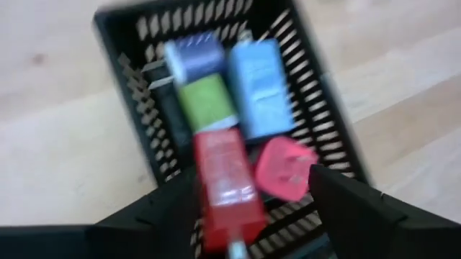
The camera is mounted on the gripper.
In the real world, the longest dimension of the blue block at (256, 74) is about 57 millimetres.
